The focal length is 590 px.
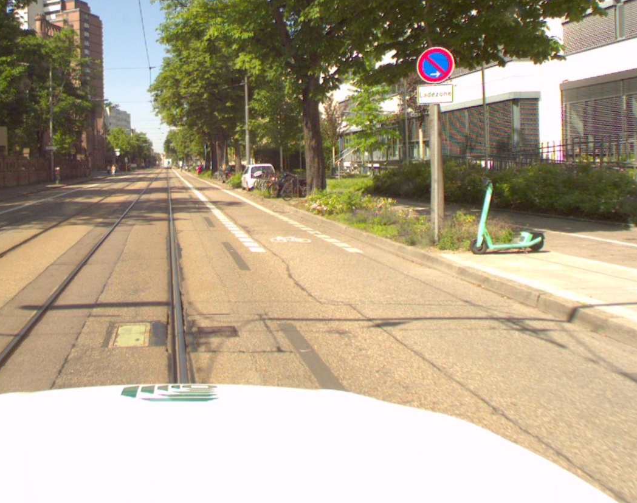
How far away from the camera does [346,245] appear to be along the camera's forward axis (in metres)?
11.6

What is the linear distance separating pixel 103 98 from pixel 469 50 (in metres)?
44.2

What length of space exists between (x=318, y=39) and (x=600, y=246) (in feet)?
33.1

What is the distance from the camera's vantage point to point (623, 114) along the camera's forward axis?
25.3 m

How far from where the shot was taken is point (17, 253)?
9.55 metres

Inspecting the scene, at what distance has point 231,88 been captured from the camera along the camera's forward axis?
4324 cm

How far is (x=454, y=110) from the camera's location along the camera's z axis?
33.9m

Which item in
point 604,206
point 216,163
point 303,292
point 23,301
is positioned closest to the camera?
point 23,301

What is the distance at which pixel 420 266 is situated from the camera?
9.73 meters

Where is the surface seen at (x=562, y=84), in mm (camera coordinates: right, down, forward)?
(10007, -7264, 28193)

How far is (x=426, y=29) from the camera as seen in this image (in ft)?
37.8

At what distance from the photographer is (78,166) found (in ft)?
220

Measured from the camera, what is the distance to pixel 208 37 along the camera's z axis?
1922cm

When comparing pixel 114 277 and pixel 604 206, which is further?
pixel 604 206

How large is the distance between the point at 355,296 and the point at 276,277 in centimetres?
133

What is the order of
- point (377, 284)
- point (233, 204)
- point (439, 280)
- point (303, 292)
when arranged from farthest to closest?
point (233, 204)
point (439, 280)
point (377, 284)
point (303, 292)

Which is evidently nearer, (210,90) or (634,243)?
(634,243)

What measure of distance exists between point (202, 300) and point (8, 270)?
141 inches

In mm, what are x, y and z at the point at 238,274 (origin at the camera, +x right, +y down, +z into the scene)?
(-1137, 318, 8199)

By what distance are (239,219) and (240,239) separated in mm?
4382

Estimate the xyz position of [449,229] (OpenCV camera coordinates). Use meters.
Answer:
(2.11, -0.43, 11.28)

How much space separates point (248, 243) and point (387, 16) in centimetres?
597

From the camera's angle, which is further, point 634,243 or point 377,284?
point 634,243
